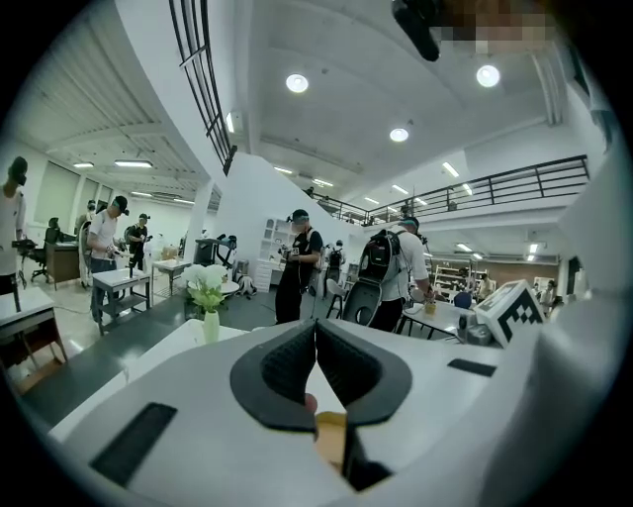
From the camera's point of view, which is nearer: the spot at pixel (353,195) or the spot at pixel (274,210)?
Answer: the spot at pixel (274,210)
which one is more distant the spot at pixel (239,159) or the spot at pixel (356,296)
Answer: the spot at pixel (239,159)
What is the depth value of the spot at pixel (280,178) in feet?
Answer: approx. 12.9 feet
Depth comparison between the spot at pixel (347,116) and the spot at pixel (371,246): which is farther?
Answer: the spot at pixel (347,116)
